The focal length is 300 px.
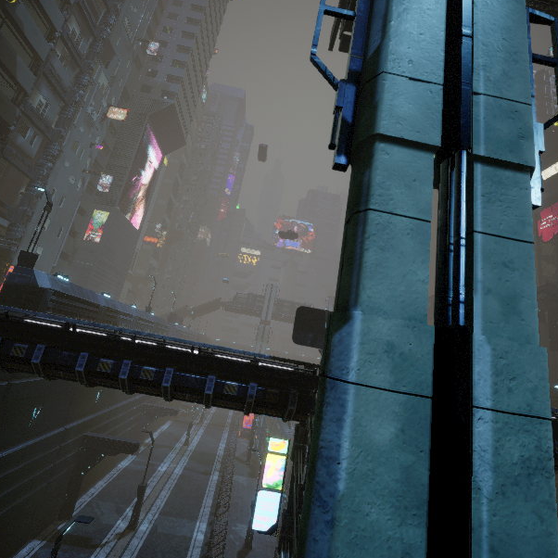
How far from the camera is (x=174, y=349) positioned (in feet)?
30.6

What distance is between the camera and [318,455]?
269cm

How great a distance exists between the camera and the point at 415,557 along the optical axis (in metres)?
2.40

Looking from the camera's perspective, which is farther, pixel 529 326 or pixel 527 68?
pixel 527 68

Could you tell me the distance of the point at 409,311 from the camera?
9.62 feet

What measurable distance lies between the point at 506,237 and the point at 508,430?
1.92m

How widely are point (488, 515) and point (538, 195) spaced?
3.57 m

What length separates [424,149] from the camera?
342cm

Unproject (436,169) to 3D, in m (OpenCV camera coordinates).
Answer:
(2.19, -1.53, 4.16)

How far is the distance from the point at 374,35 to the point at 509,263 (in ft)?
11.0

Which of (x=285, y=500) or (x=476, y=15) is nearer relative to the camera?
(x=476, y=15)

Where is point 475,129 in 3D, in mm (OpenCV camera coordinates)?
(2296, -1755, 3499)

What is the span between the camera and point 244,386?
31.2 feet

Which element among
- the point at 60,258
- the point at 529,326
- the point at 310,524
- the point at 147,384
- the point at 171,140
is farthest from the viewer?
the point at 171,140

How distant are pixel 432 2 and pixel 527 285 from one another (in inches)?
152

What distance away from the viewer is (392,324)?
9.30 feet

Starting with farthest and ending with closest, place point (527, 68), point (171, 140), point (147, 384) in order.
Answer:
1. point (171, 140)
2. point (147, 384)
3. point (527, 68)

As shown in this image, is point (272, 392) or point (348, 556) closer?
point (348, 556)

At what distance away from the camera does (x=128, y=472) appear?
26.5 metres

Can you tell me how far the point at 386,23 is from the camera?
149 inches

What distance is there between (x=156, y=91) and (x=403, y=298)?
175ft

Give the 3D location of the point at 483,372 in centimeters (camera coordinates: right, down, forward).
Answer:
(191, 87, 282)

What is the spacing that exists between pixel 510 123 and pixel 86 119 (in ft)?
133
